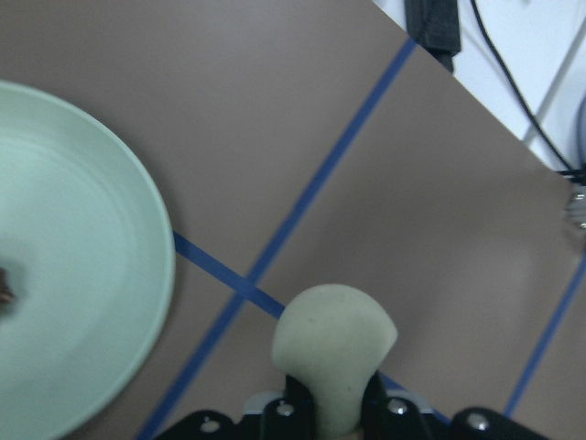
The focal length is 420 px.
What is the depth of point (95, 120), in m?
0.234
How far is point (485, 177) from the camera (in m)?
0.363
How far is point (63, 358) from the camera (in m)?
0.234
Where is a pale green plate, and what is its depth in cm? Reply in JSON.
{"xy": [88, 256], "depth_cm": 24.6}
